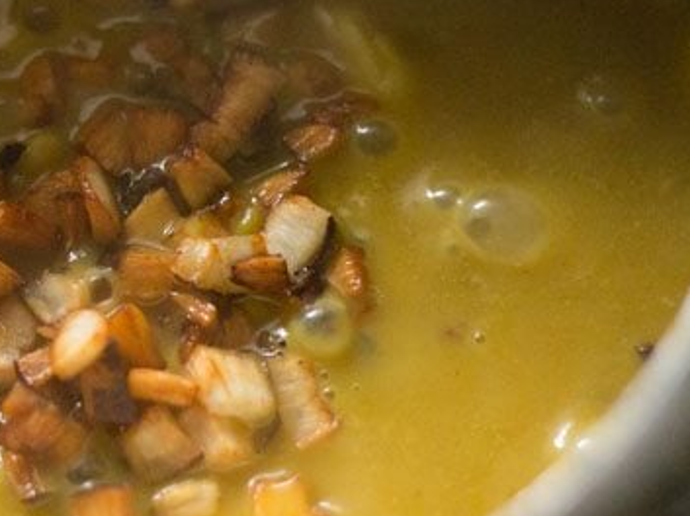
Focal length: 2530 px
the bubble on soup surface at (505, 225) depth estimate: 0.308 meters
camera depth of the fried coconut piece at (131, 133): 0.317 meters
the spot at (687, 116) distance from lens: 0.314 meters
the spot at (129, 143) distance from viewpoint: 0.317 meters
the spot at (546, 16) camera distance: 0.323 meters
estimated depth of the spot at (262, 276): 0.302 meters
